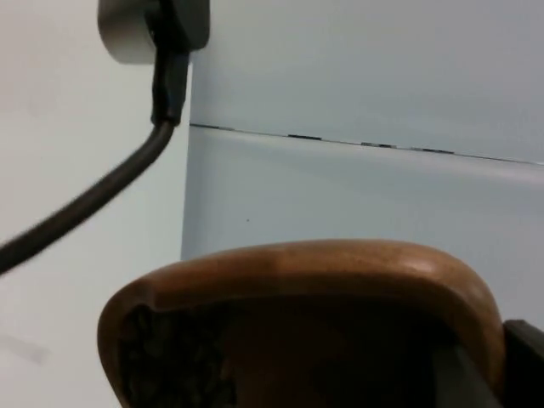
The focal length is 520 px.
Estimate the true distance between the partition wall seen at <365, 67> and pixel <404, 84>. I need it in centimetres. 4.7
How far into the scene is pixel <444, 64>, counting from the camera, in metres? 0.540
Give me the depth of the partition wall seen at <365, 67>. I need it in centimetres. 57.1
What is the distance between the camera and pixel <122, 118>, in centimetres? 53.2
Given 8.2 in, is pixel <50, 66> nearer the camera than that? no
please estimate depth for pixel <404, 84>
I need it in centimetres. 55.8
